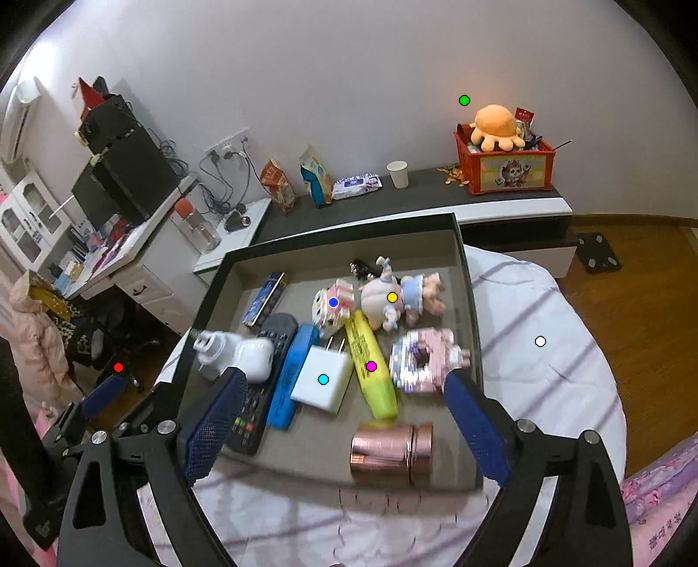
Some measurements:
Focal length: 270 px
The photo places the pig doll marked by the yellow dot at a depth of 222 mm.
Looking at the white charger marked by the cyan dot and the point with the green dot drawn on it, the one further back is the point with the green dot drawn on it.
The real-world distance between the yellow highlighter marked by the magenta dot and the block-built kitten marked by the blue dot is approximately 65 mm.
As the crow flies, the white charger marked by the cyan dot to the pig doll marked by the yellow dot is 89 mm.
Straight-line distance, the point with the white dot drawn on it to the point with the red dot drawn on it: 2055 mm.
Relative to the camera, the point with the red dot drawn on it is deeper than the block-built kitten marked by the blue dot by 1055 mm.
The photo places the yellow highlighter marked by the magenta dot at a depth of 209 mm.
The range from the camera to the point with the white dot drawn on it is 185 mm.
